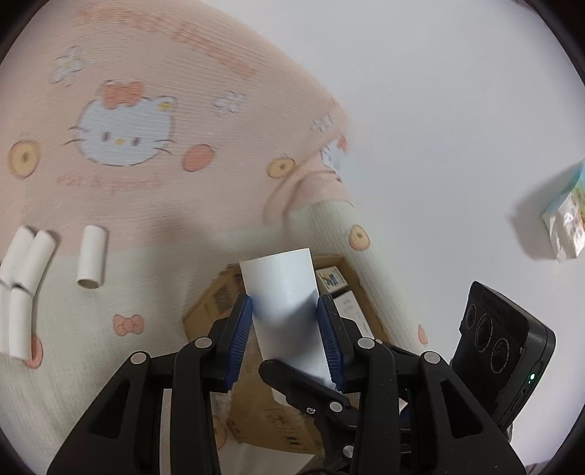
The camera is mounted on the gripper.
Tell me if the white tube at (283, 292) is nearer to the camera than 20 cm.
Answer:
Yes
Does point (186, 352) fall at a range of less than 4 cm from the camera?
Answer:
No
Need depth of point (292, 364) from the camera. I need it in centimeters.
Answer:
11.8 cm
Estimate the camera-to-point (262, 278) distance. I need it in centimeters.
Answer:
11.9 cm
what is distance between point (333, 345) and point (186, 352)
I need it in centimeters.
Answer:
5.8 cm
